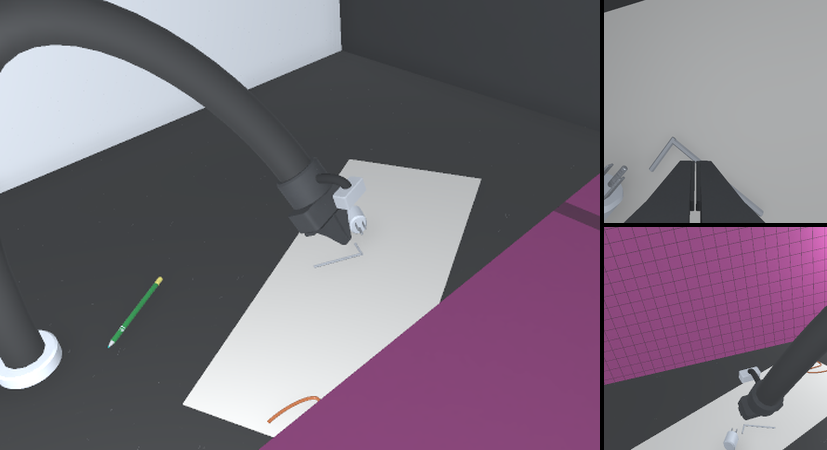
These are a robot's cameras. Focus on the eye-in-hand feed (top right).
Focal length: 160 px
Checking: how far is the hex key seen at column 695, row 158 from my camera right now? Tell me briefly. About 126 millimetres from the camera.
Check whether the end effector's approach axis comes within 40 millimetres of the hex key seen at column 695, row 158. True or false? true
